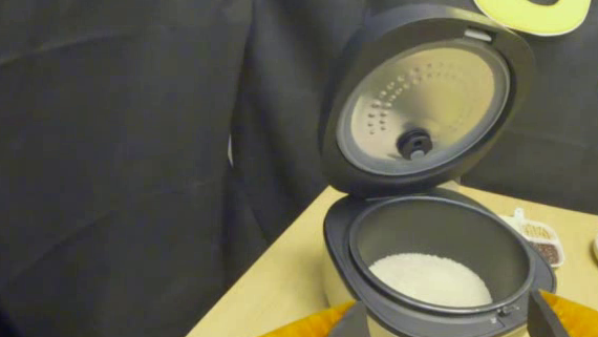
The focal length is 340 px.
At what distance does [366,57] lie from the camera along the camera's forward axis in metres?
0.272

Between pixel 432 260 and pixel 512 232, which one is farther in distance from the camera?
pixel 432 260

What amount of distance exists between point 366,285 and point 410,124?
21.7cm

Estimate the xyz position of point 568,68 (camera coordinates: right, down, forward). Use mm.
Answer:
(617, -277, 572)

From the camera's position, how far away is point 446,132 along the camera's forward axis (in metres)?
0.398

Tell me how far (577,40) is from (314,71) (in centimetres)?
68.8

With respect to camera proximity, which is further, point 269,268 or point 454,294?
point 269,268

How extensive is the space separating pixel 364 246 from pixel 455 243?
151 mm

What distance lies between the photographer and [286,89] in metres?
0.898

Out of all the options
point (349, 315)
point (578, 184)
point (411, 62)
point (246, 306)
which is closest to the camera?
point (349, 315)

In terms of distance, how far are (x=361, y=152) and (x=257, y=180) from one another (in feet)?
2.324

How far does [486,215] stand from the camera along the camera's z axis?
1.298ft

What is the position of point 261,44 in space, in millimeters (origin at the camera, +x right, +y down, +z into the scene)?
(-125, -364, 859)

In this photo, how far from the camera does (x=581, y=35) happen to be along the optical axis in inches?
20.50

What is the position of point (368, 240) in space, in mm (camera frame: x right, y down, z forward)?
(83, 104, 410)

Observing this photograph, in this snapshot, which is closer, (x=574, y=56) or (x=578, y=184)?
(x=574, y=56)

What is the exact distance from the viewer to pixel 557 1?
51.6 cm

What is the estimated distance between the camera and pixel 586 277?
0.436 metres

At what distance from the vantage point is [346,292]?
1.034 feet

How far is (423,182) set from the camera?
0.432m

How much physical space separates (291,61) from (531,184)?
75.7cm

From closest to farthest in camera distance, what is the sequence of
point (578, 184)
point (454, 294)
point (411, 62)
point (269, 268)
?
point (411, 62) < point (454, 294) < point (269, 268) < point (578, 184)

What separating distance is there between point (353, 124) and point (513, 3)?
60.0cm
